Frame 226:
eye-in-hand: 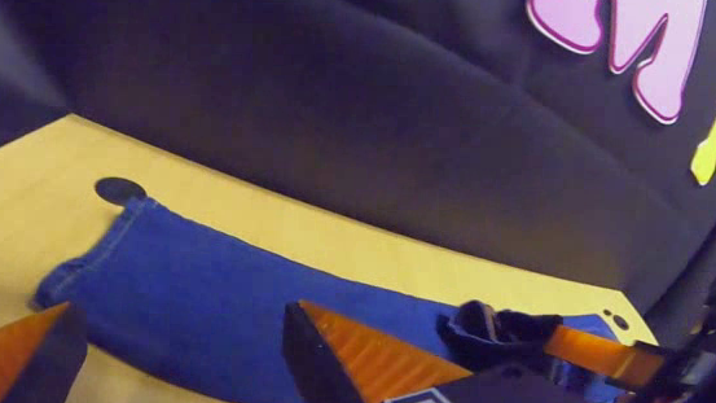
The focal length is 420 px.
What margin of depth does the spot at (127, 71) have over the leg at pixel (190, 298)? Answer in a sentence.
Relative to the leg at pixel (190, 298), the spot at (127, 71) is further back by 8.8 cm.
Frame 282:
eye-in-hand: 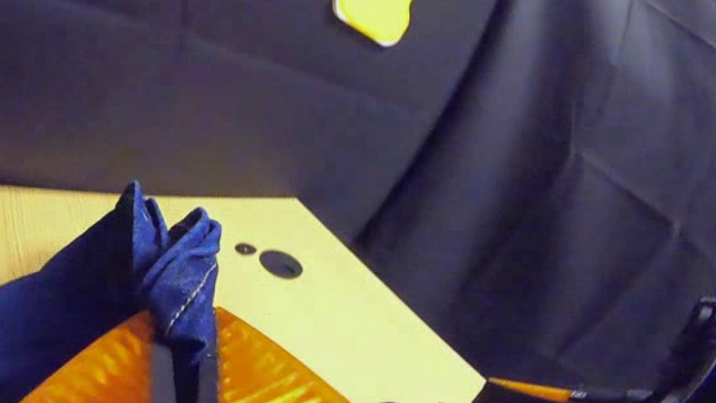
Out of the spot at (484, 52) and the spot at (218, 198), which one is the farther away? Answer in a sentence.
Given the spot at (484, 52) and the spot at (218, 198), the farther one from the lens is the spot at (484, 52).
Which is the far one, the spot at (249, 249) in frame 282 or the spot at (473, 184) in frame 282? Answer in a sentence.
Between the spot at (249, 249) in frame 282 and the spot at (473, 184) in frame 282, the object deeper in the scene is the spot at (473, 184) in frame 282.
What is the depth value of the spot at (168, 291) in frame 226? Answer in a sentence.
The spot at (168, 291) in frame 226 is at a depth of 26.4 cm.
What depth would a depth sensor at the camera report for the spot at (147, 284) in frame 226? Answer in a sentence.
As far as I can tell, the spot at (147, 284) in frame 226 is 25.9 cm from the camera.
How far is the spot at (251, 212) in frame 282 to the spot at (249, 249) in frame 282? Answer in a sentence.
The straight-line distance between the spot at (251, 212) in frame 282 and the spot at (249, 249) in frame 282 is 7.3 cm.
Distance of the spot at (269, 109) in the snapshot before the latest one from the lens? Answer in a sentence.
As far as I can tell, the spot at (269, 109) in the snapshot before the latest one is 40.6 cm from the camera.
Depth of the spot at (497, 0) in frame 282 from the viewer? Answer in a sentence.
The z-distance from the camera to the spot at (497, 0) in frame 282 is 54.4 cm.
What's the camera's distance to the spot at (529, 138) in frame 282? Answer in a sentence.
The scene depth at the spot at (529, 138) in frame 282 is 68.3 cm.
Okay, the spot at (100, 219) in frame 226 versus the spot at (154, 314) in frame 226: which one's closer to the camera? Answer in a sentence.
The spot at (100, 219) in frame 226 and the spot at (154, 314) in frame 226 differ in depth, and the closer of them is the spot at (154, 314) in frame 226.
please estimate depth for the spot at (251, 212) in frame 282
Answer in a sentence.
The spot at (251, 212) in frame 282 is at a depth of 47.1 cm.
